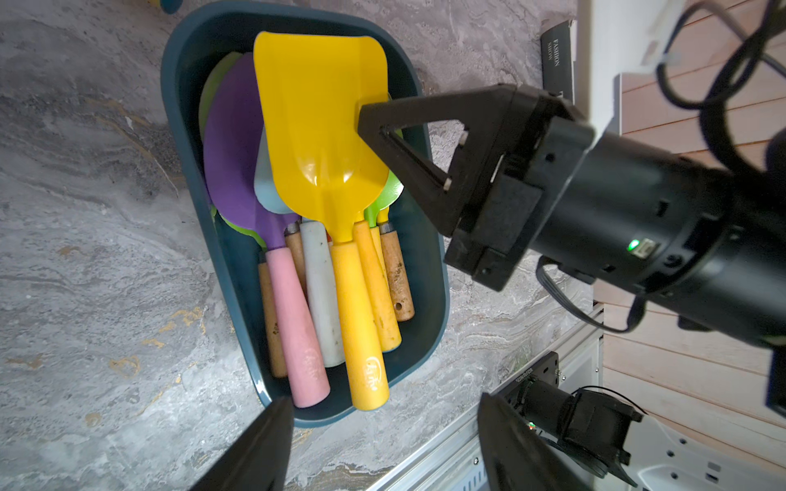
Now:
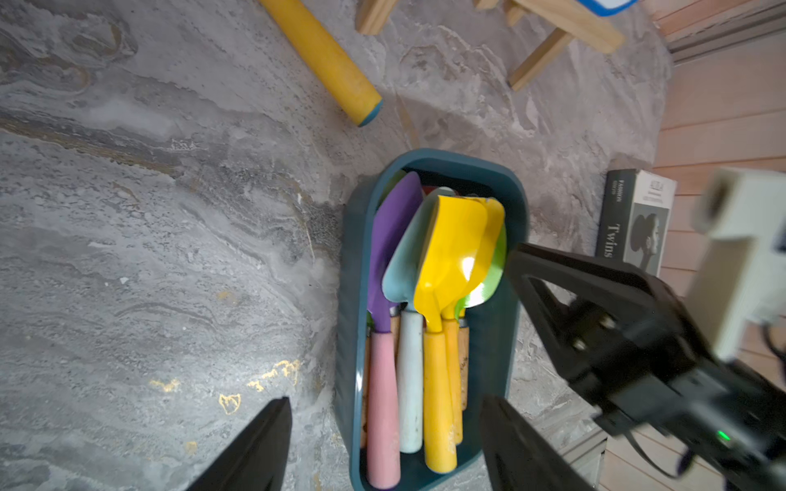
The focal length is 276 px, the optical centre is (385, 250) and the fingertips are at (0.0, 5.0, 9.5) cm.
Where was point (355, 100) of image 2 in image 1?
out of view
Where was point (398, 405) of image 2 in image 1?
[312, 322]
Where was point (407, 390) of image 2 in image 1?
[316, 305]
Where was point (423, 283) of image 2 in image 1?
[307, 185]
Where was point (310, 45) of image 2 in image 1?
out of view
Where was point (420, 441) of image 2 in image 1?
[342, 353]
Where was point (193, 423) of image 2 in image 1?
[86, 394]
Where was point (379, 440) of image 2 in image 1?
[291, 359]
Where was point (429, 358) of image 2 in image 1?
[339, 269]
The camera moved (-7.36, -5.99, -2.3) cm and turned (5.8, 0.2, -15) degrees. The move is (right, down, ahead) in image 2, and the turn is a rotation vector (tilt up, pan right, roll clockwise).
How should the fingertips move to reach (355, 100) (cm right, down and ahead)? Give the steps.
Match in image 1: out of view, so can't triangulate
Depth ~ 18.2 cm
Right of the camera ~ -2.0 cm
Down from the camera ~ -9.4 cm
Offset = (right, down, depth) - fingertips = (-2.0, -9.4, 18.2) - (0.0, 5.0, 9.5) = (-2.0, -14.4, 8.7) cm
Is that point where the fingertips would close? no
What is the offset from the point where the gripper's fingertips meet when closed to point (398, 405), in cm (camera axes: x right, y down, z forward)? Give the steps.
Match in image 1: (312, 322)
Lens distortion: small
Corrected for the turn = (312, 322) rotated by (-5.8, -0.2, 15) degrees = (289, 330)
Disparity in x = 289 - 398 = -109 px
Pixels from centre = 289 - 385 = -96 px
Depth = (focal length * move right - pixels from centre * move ahead) / disparity = (276 * (-7.36) - (-96) * (-2.3)) / (-109) = (-2031.36 - 220.8) / (-109) = -2252.16 / (-109) = 20.7 cm
Right of the camera ~ 1.0 cm
Down from the camera ~ 10.9 cm
Offset = (right, down, depth) - fingertips = (1.0, 10.9, 20.7) - (0.0, 5.0, 9.5) = (1.0, 5.9, 11.2) cm
Is that point where the fingertips would close? no
